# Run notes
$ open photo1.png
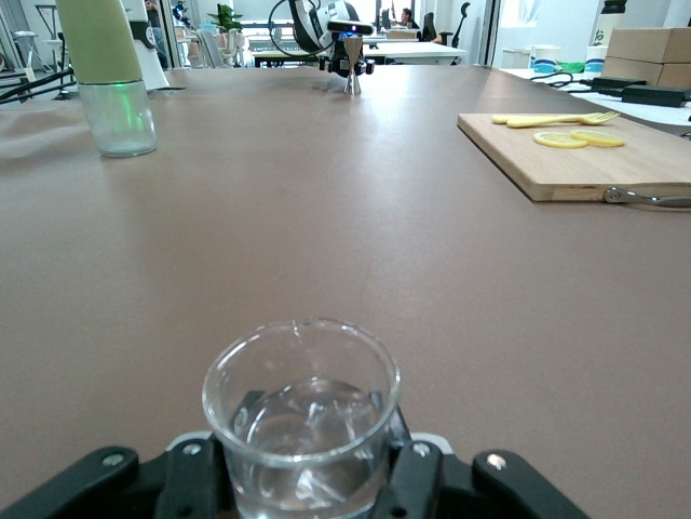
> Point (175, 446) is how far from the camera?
It's about 11.6cm away.
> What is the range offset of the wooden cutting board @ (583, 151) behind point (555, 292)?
19.8cm farther.
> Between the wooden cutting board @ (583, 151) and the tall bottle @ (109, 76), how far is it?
Just about 52.8cm.
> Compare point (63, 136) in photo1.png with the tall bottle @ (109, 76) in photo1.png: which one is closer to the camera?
That would be the tall bottle @ (109, 76) in photo1.png.
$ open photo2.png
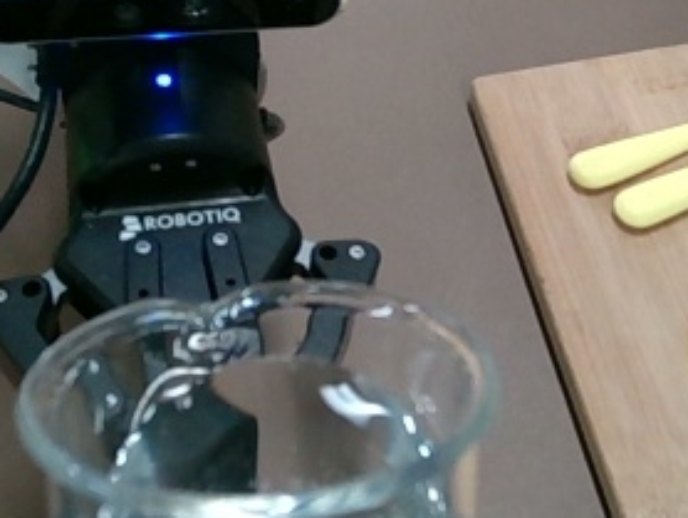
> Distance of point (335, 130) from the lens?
Point (335, 130) sits about 51.2cm away.
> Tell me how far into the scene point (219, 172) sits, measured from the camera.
28.3cm.
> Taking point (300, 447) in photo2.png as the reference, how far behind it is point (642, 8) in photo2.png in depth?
Roughly 39.8cm.
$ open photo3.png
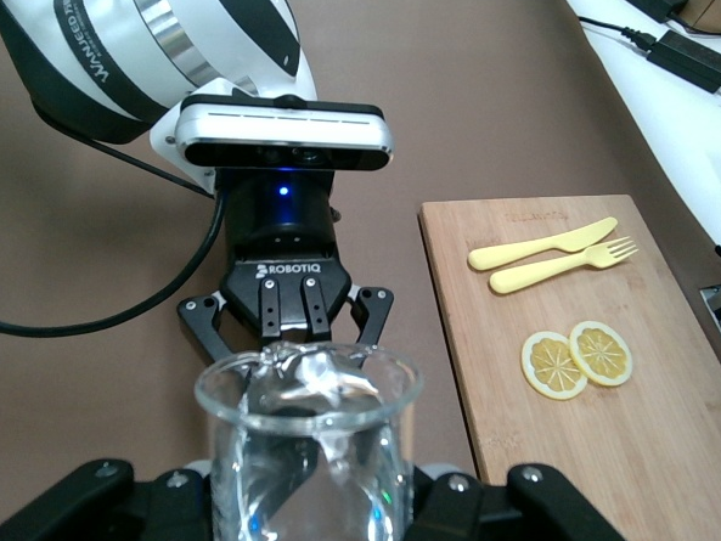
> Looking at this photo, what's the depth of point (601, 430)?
Approximately 37.6cm.
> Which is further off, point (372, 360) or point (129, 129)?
That's point (129, 129).
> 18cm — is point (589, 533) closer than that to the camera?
Yes.
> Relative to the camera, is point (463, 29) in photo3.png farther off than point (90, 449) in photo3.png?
Yes.
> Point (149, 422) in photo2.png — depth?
Close to 14.4cm.
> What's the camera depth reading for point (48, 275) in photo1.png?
It's roughly 26.5cm from the lens.
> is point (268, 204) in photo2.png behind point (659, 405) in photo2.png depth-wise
No.
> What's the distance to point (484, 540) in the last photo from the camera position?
Depth: 9.5cm.
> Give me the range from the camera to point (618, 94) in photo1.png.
Its depth is about 89.2cm.
